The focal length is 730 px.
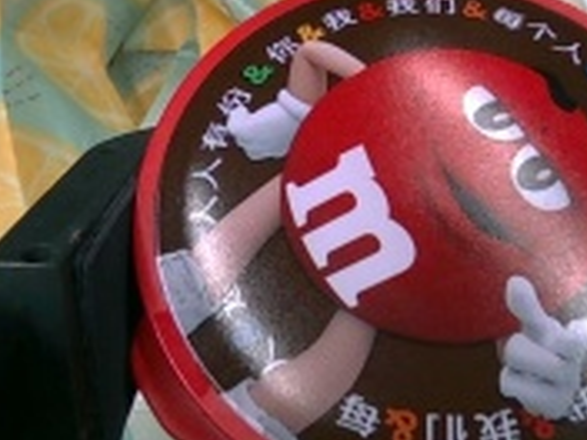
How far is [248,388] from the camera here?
7.7 cm

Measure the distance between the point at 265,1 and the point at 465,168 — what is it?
13.8cm

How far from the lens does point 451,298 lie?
0.079m

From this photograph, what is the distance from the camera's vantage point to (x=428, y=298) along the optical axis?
79mm

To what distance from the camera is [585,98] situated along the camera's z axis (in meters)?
0.087

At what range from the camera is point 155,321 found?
79mm

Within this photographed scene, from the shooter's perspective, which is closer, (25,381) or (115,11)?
(25,381)

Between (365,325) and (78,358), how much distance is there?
2.9 cm

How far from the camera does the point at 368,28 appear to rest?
0.092 m

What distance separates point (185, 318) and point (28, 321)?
15mm

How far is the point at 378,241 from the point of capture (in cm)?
8.2

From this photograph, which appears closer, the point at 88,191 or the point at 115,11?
the point at 88,191

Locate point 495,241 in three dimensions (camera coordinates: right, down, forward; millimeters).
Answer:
(23, 2, 81)

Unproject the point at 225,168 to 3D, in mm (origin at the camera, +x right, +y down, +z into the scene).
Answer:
(-8, -6, 86)

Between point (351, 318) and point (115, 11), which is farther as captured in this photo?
point (115, 11)

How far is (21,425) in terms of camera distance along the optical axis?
7.6 cm

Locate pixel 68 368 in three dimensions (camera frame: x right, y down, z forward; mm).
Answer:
(-21, 14, 73)

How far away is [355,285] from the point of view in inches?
3.16

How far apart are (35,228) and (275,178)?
0.026 m

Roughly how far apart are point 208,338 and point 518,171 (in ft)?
0.132

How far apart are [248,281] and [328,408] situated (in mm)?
16
